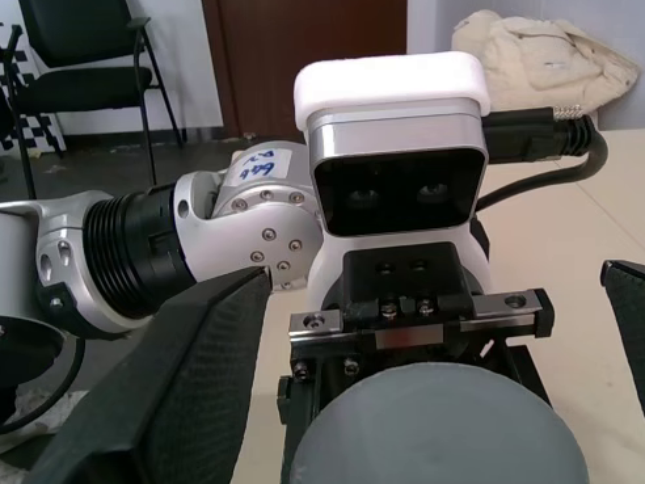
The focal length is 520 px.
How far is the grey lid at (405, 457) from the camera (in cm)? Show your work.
True span: about 5.0 cm
Edge pixels: (295, 457), (582, 457)
Span in the image = 582 - 295 = 287 px
Depth = focal length * true span / span in the image = 520 * 5.0 / 287 = 9.1 cm
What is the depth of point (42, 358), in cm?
22.3
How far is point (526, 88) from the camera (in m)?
1.09
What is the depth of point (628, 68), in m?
1.06
